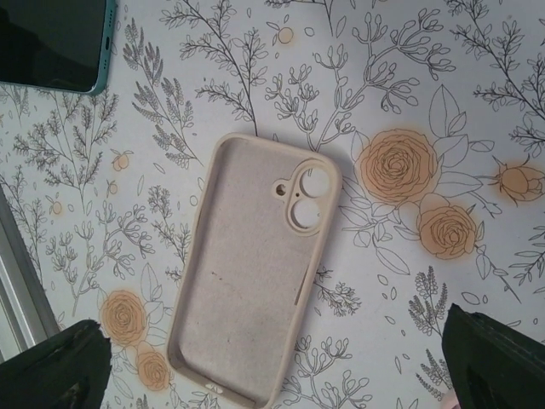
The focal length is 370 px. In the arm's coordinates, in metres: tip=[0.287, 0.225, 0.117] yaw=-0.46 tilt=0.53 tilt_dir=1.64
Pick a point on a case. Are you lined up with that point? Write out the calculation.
Case: pixel (253, 272)
Where the gripper would land: (343, 272)
Gap right in the image ~ -0.053 m
Gap up in the image ~ -0.003 m
Image right, in the arm's axes = (cos(yaw), sin(yaw)) = (cos(-0.46), sin(-0.46)) = (0.896, -0.444)
Image up, in the arm's axes = (-sin(yaw), cos(yaw)) = (0.444, 0.896)
Move = gap right * image right + gap up * image up = -0.053 * (0.896, -0.444) + (-0.003) * (0.444, 0.896) = (-0.049, 0.021) m
Goal = tip + move = (0.287, 0.225) + (-0.049, 0.021) = (0.238, 0.246) m
Distance to move = sqrt((-0.049)**2 + 0.021**2) = 0.053 m
Lined up (within 0.02 m)? 0.053 >= 0.02, so no
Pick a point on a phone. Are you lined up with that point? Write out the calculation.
Phone: pixel (31, 43)
Where the gripper would land: (343, 272)
Gap right in the image ~ -0.219 m
Gap up in the image ~ 0.156 m
Image right, in the arm's axes = (cos(yaw), sin(yaw)) = (cos(-0.46), sin(-0.46)) = (0.896, -0.444)
Image up, in the arm's axes = (-sin(yaw), cos(yaw)) = (0.444, 0.896)
Move = gap right * image right + gap up * image up = -0.219 * (0.896, -0.444) + 0.156 * (0.444, 0.896) = (-0.127, 0.237) m
Goal = tip + move = (0.287, 0.225) + (-0.127, 0.237) = (0.160, 0.462) m
Distance to move = sqrt((-0.127)**2 + 0.237**2) = 0.269 m
Lined up (within 0.02 m)? 0.269 >= 0.02, so no
